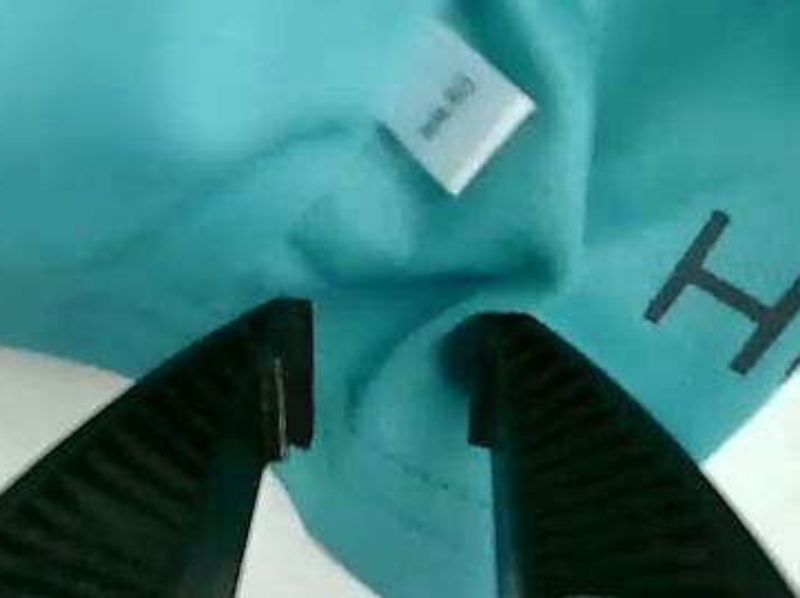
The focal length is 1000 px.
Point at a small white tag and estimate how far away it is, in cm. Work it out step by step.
Pixel: (455, 114)
Edge pixels: (411, 149), (487, 63)
Size in the image = √((487 − 411)² + (149 − 63)²) = 115 px
Physical size ≈ 1.5 cm
Depth = focal length × physical size / size in the image = 1000 × 1.5 / 115 = 13.0 cm
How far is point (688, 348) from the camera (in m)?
0.136
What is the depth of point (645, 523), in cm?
9.1
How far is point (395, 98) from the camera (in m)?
0.130
